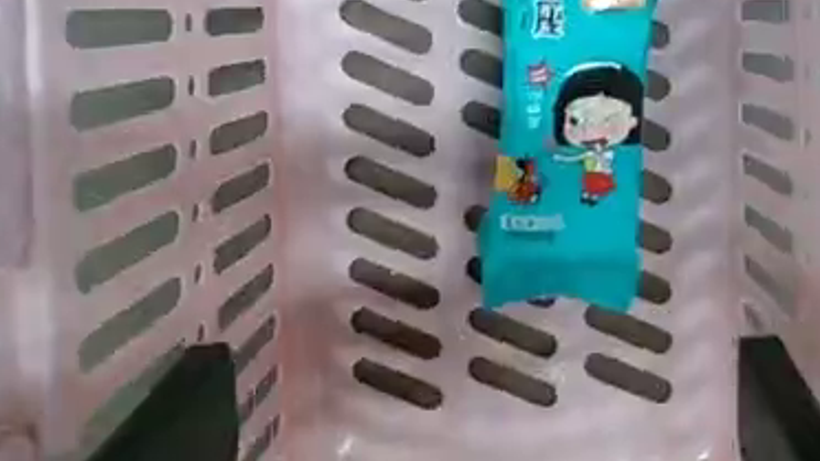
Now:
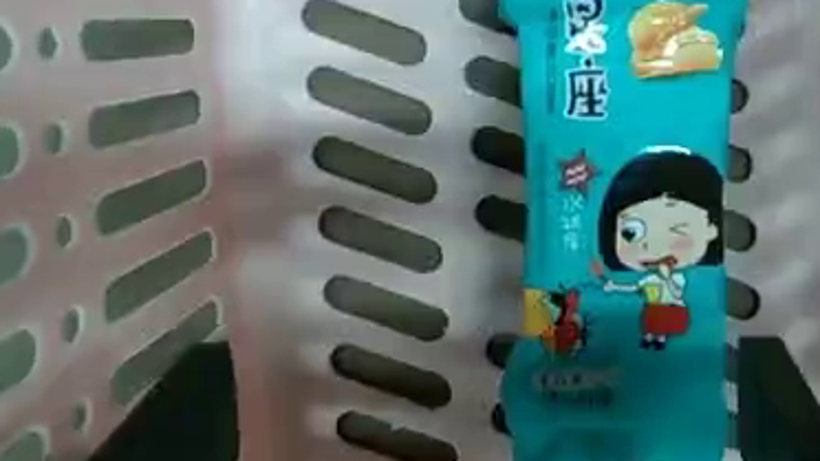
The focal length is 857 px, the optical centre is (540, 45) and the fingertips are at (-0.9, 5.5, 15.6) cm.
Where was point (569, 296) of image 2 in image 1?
[530, 163]
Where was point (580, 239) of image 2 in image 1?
[540, 121]
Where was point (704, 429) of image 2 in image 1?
[621, 266]
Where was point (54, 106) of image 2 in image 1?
[189, 3]
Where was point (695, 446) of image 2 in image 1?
[614, 279]
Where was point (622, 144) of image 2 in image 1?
[573, 55]
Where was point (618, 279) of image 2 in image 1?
[564, 152]
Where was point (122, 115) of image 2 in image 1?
[223, 16]
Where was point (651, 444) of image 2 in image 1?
[583, 276]
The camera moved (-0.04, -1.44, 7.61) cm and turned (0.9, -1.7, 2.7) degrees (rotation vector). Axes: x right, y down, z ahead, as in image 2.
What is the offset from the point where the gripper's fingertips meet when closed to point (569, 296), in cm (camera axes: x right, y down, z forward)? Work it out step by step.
Same point in image 1: (530, 163)
Lens distortion: small
With the camera's turn undone = (530, 163) rotated by (-0.9, 1.7, -2.7) degrees = (561, 177)
Disparity in y = 177 - 296 = -119 px
Pixels from centre = 177 - 45 = 132 px
Depth = (focal length * move down - pixels from centre * move ahead) / disparity = (857 * (-1.44) - 132 * 7.61) / (-119) = (-1234.08 - 1004.52) / (-119) = -2238.6 / (-119) = 18.8 cm
Right of the camera = (x - centre x) * depth / focal length = (569 - 540) * 18.8 / 857 = 0.6 cm
Down from the camera = (y - centre y) * depth / focal length = (296 - 45) * 18.8 / 857 = 5.5 cm
Offset = (right, down, depth) - fingertips = (0.6, 5.5, 18.8) - (-0.9, 5.5, 15.6) = (1.5, 0.0, 3.2) cm
Between the fingers? no
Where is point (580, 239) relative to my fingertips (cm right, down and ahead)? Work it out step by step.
Same point in image 1: (540, 121)
Lens distortion: small
With the camera's turn undone = (540, 121) rotated by (-0.9, 1.7, -2.7) degrees = (569, 134)
Disparity in y = 134 - 239 = -105 px
Pixels from centre = 134 - 45 = 89 px
Depth = (focal length * move down - pixels from centre * move ahead) / disparity = (857 * (-1.44) - 89 * 7.61) / (-105) = (-1234.08 - 677.29) / (-105) = -1911.37 / (-105) = 18.2 cm
Right of the camera = (x - centre x) * depth / focal length = (580 - 540) * 18.2 / 857 = 0.8 cm
Down from the camera = (y - centre y) * depth / focal length = (239 - 45) * 18.2 / 857 = 4.1 cm
Offset = (right, down, depth) - fingertips = (0.8, 4.1, 18.2) - (-0.9, 5.5, 15.6) = (1.7, -1.4, 2.6) cm
Between the fingers? no
